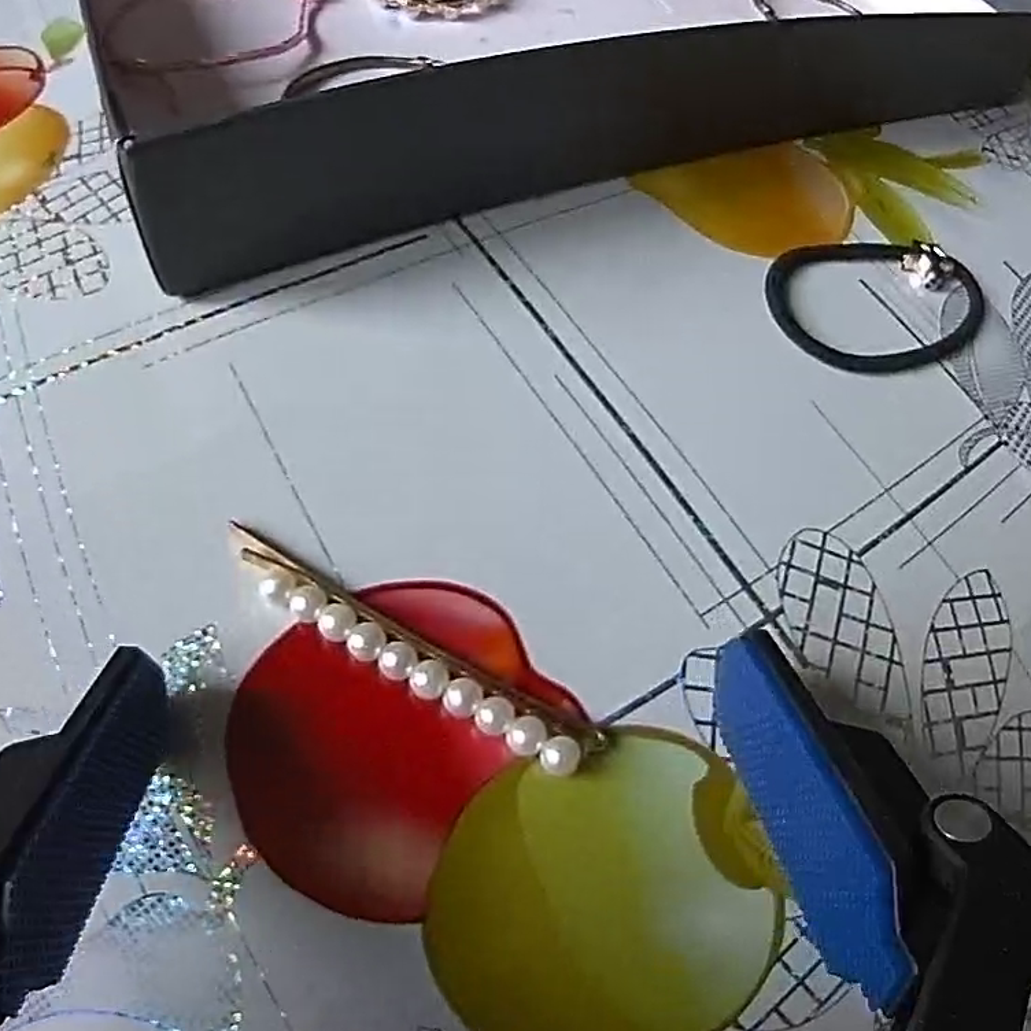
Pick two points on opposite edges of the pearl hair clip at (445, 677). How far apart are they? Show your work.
Actual size ≈ 5.7 cm
Edge pixels: (260, 573), (587, 756)
Size in the image = √((587 − 260)² + (756 − 573)²) = 375 px
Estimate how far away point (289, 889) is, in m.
0.105
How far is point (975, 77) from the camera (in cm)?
21.8
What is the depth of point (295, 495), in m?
0.142
